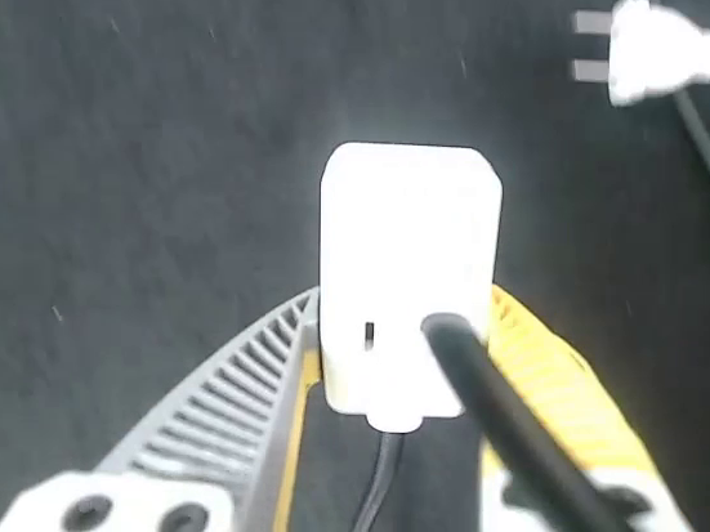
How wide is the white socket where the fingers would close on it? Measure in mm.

31 mm.

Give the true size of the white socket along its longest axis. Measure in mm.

55 mm.

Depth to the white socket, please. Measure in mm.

104 mm.

